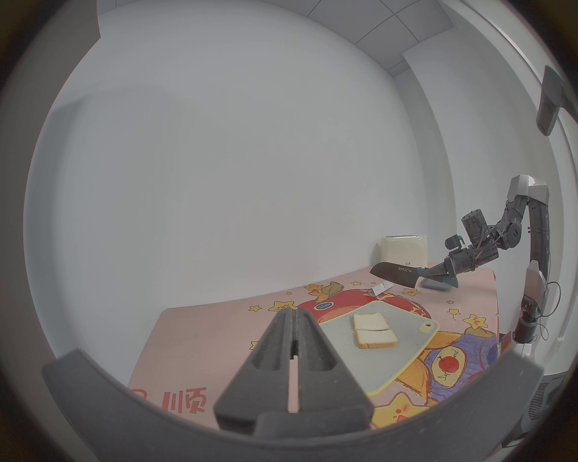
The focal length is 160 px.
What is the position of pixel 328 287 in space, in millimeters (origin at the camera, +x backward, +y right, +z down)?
(-541, 143, 211)

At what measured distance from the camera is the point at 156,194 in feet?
1.210

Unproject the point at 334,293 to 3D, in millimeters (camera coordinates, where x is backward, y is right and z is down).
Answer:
(-489, 150, 211)

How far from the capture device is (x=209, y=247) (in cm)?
43.9

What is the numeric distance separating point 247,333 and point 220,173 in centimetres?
45.3

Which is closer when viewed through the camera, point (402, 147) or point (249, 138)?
point (249, 138)

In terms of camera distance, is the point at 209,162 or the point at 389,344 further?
the point at 209,162

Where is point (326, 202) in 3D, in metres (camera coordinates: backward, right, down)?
(-0.643, 0.159, -0.116)

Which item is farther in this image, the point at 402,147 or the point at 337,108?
the point at 402,147

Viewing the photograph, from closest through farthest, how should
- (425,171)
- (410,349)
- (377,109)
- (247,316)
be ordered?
(410,349) < (247,316) < (377,109) < (425,171)

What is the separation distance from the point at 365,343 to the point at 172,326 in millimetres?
427

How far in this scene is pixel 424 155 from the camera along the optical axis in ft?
3.740

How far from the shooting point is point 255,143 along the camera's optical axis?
505 millimetres

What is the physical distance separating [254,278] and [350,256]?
0.454m

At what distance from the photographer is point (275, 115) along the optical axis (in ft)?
1.765

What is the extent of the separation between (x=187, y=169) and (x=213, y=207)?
0.484ft

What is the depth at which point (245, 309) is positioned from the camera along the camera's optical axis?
16.11 inches

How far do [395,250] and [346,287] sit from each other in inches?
13.05

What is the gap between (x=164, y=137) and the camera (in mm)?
368

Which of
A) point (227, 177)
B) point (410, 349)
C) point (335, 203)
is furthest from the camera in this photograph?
point (335, 203)

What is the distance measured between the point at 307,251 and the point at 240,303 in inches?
11.89

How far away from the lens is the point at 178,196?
399 mm

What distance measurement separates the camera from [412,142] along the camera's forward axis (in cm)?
118.5
